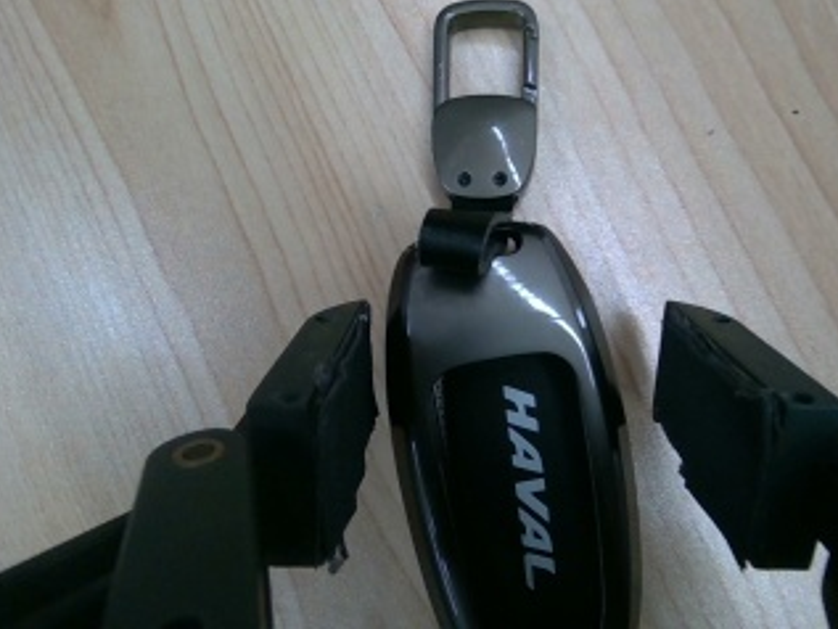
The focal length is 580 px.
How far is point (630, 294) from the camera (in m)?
0.12
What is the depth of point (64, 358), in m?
0.12
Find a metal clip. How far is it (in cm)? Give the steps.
Location: (485, 125)
Edge pixels: (435, 103), (535, 106)
Size in the image = √((535 - 435)² + (106 - 103)²) = 100 px
Physical size ≈ 2.0 cm
Depth = focal length × physical size / size in the image = 580 × 2.0 / 100 = 11.6 cm
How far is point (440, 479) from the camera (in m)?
0.10
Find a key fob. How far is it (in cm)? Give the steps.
Location: (500, 384)
Edge pixels: (394, 449), (622, 416)
Size in the image = √((622 - 394)² + (449 - 416)²) = 230 px
Physical size ≈ 3.9 cm
Depth = focal length × physical size / size in the image = 580 × 3.9 / 230 = 9.8 cm
